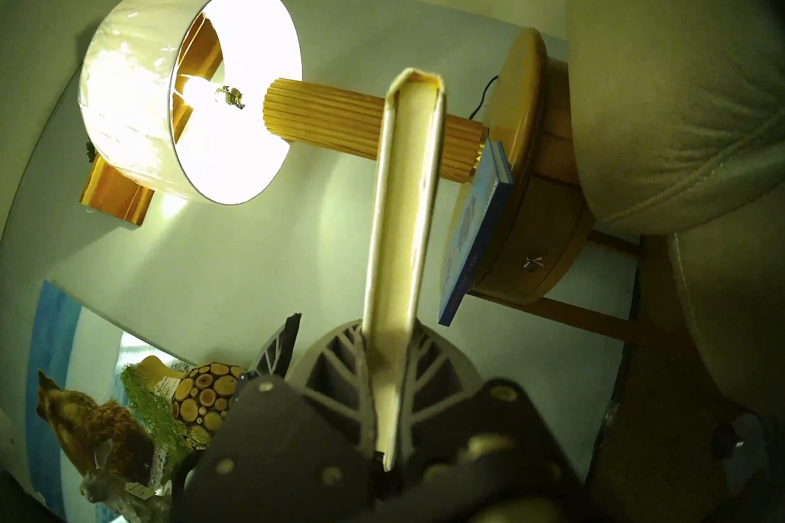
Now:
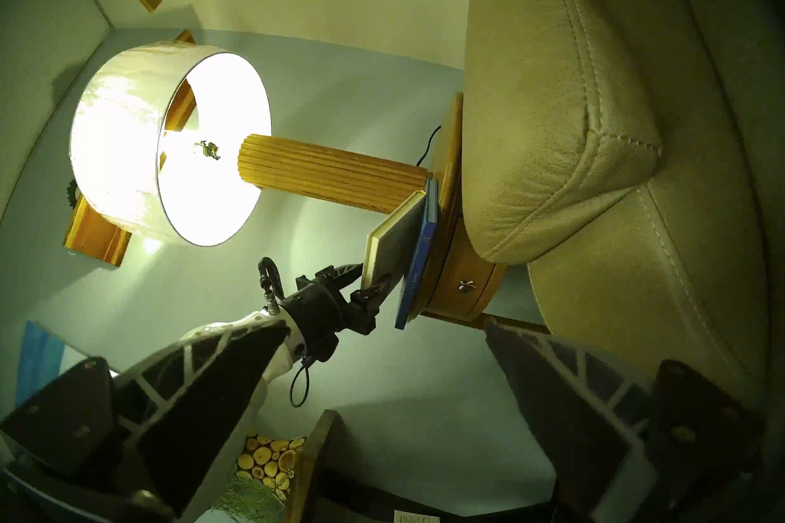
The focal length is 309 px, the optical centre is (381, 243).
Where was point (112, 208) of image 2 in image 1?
[125, 159]
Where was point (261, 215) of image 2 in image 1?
[290, 172]
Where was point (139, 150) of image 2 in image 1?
[151, 90]
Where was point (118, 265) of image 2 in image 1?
[139, 225]
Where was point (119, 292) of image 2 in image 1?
[140, 252]
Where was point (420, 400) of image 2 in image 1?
hidden
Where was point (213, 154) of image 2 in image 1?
[237, 101]
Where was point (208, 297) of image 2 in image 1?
[232, 260]
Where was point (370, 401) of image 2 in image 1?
hidden
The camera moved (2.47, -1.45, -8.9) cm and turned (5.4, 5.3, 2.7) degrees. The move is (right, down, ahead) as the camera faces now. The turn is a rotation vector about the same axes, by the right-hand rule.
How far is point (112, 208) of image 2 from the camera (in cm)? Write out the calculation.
Match in image 1: (125, 159)
Lens distortion: too large to triangulate
Depth by eye ≈ 56.8 cm
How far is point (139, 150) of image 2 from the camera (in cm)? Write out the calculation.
Match in image 1: (151, 90)
Lens distortion: too large to triangulate
Depth by eye ≈ 48.9 cm
